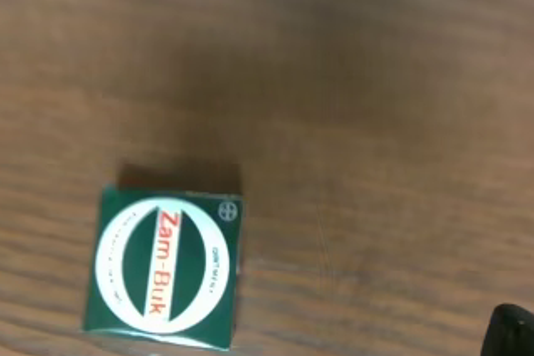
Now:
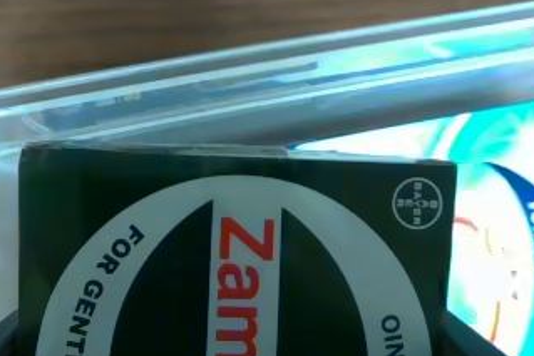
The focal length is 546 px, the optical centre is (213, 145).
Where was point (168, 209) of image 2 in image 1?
moved
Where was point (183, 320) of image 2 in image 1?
moved
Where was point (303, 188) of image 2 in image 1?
moved
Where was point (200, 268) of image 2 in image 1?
moved
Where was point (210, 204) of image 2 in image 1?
moved
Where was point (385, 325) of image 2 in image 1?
moved
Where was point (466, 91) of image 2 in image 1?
out of view
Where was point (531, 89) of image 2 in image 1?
out of view
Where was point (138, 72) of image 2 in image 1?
out of view
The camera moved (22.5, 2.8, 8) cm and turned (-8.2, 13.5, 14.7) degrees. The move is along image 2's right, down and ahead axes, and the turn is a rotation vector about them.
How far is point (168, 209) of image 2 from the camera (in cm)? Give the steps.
In image 1: it moved, so can't triangulate
Estimated depth ≈ 7.3 cm
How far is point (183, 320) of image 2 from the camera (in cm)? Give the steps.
In image 1: it moved, so can't triangulate
Estimated depth ≈ 7.3 cm
